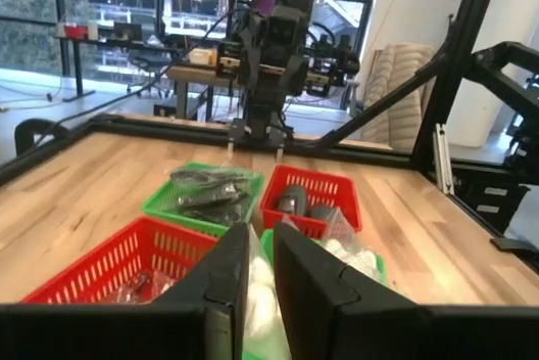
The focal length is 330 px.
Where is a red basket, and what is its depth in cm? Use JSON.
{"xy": [152, 246], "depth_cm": 33.2}
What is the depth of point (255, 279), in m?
0.243
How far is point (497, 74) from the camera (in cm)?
68.7
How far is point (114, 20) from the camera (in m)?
4.341
